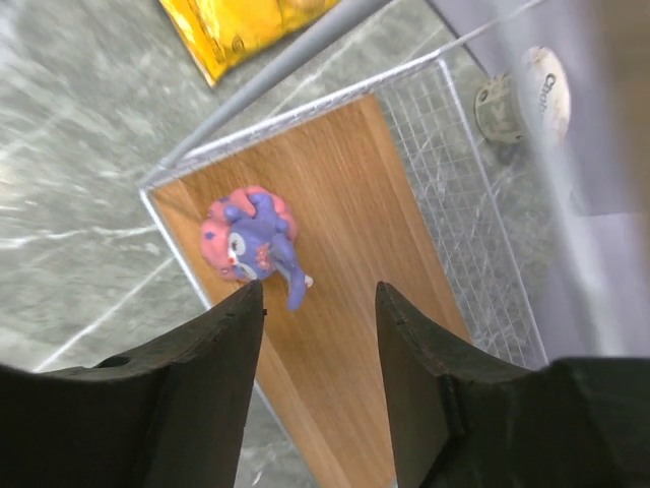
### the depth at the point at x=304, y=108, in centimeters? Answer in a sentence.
The estimated depth of the point at x=304, y=108 from the camera is 20.8 cm.

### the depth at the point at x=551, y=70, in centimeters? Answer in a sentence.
Looking through the camera, the point at x=551, y=70 is about 38.7 cm away.

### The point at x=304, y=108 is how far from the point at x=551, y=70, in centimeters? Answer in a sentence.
In the real scene, the point at x=551, y=70 and the point at x=304, y=108 are separated by 30.7 cm, point to point.

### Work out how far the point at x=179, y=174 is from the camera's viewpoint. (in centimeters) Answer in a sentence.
The distance between the camera and the point at x=179, y=174 comes out to 24.5 cm.

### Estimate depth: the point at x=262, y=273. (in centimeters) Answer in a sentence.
Judging by eye, the point at x=262, y=273 is 21.6 cm from the camera.

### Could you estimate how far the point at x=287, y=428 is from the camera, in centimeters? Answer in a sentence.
The point at x=287, y=428 is at a depth of 28.3 cm.

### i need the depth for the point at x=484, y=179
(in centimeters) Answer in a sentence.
The point at x=484, y=179 appears at a camera distance of 41.7 cm.

